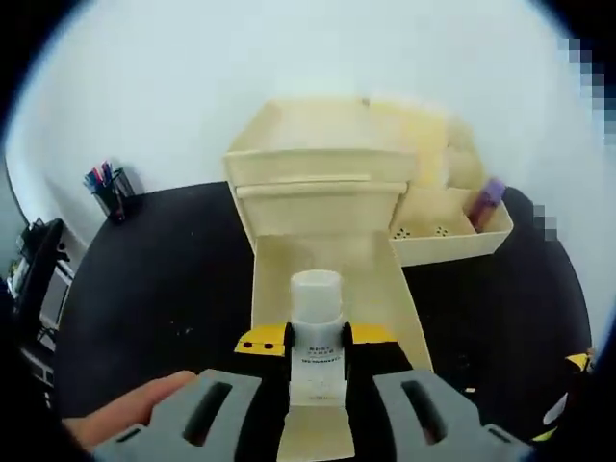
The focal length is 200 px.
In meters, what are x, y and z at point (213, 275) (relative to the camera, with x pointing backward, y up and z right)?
(-0.223, -0.054, -0.119)

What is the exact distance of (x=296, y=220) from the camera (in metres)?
0.166

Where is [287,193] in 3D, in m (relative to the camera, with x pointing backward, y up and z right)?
(-0.144, 0.027, -0.017)

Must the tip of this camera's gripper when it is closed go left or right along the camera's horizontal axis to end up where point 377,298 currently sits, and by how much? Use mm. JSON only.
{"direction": "right", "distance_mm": 54}

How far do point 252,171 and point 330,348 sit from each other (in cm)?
11.8

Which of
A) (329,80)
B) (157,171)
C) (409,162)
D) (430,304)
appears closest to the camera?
(409,162)

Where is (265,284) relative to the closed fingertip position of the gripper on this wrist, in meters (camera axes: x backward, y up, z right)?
(-0.031, 0.008, -0.034)

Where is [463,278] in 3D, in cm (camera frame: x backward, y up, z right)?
(-20.6, -6.2, 19.8)

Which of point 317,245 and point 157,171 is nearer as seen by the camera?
point 317,245

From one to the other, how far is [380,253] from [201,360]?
0.674 feet

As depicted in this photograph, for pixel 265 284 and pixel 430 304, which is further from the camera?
pixel 430 304

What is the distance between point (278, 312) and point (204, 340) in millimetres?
104

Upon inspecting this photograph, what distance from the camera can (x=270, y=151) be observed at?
0.389ft

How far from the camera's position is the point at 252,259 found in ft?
0.789

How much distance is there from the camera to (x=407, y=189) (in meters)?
0.141

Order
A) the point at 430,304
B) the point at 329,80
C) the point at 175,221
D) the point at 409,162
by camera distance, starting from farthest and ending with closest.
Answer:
the point at 175,221
the point at 329,80
the point at 430,304
the point at 409,162

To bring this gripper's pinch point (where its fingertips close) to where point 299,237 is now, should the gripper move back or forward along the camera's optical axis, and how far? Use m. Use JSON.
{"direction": "forward", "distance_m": 0.056}

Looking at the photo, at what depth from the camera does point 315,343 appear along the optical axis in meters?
0.096

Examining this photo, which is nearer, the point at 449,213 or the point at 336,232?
the point at 336,232

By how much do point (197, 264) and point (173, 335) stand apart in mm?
100

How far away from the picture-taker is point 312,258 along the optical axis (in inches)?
6.89

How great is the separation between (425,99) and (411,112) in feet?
0.332

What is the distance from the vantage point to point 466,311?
0.573ft

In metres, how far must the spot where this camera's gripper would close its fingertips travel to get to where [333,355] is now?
0.037

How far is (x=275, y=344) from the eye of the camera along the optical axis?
84 millimetres

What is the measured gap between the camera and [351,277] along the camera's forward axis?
0.531 feet

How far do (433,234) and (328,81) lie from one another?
271mm
